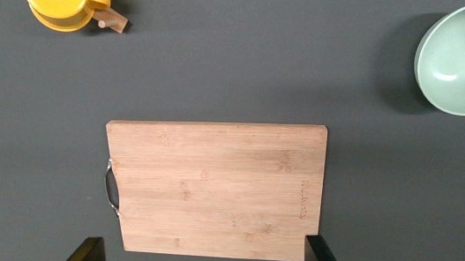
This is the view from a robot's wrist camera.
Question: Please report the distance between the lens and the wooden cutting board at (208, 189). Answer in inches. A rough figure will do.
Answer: It's 21 inches away.

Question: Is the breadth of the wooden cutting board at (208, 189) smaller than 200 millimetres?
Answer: Nope.

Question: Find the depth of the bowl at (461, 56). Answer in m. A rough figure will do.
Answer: Around 0.44 metres.

